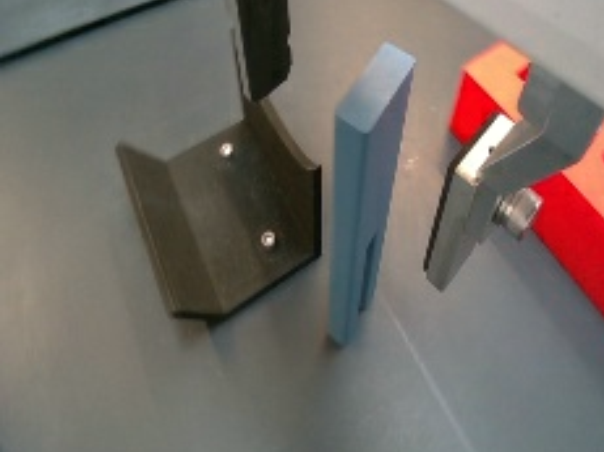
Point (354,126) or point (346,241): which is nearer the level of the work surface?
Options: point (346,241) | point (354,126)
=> point (346,241)
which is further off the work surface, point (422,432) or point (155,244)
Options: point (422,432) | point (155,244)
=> point (155,244)
